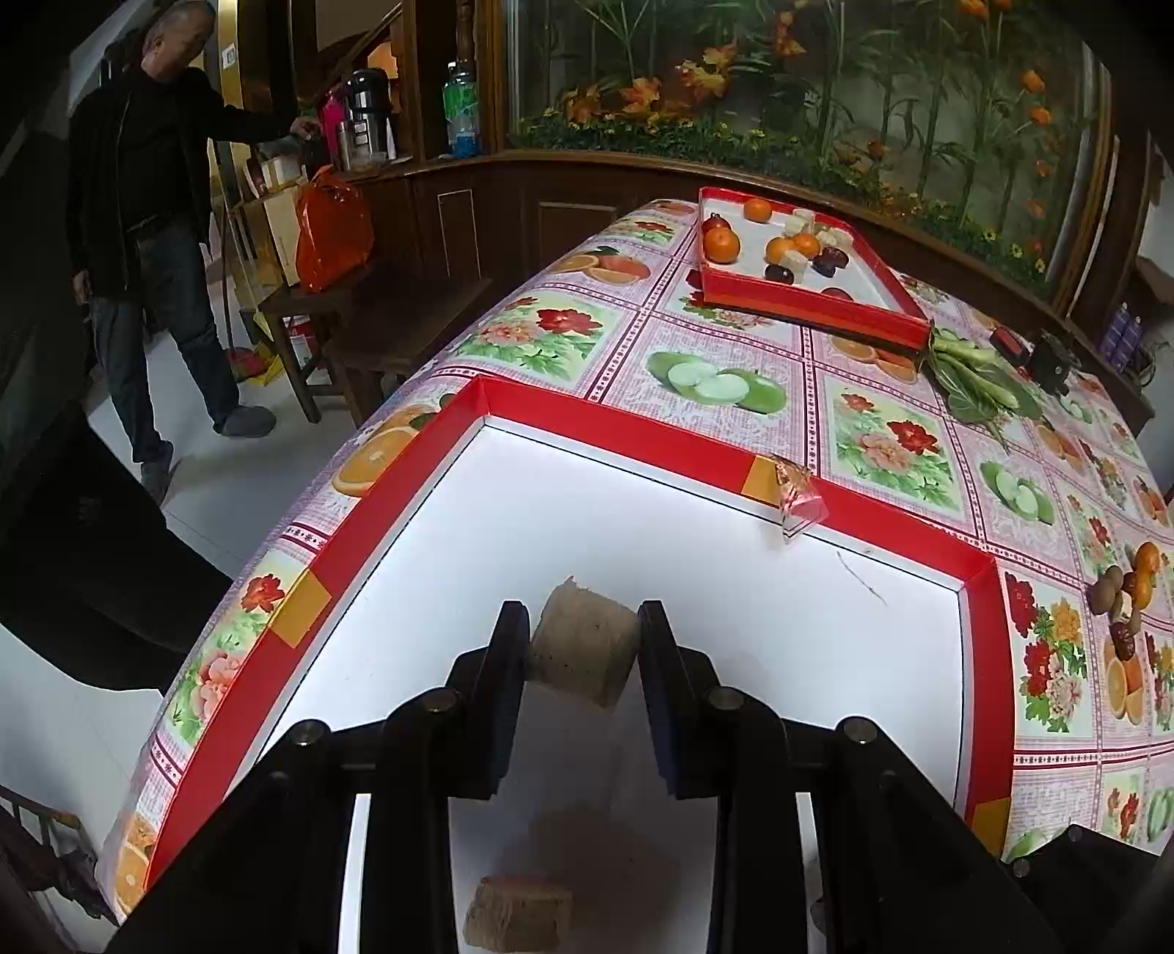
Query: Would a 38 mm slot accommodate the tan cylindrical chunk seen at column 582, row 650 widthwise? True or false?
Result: True.
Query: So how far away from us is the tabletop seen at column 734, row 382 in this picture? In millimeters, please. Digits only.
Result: 258
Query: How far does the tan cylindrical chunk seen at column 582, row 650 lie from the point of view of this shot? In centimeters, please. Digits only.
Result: 10
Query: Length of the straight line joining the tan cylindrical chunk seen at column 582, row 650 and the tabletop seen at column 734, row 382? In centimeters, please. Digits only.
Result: 21
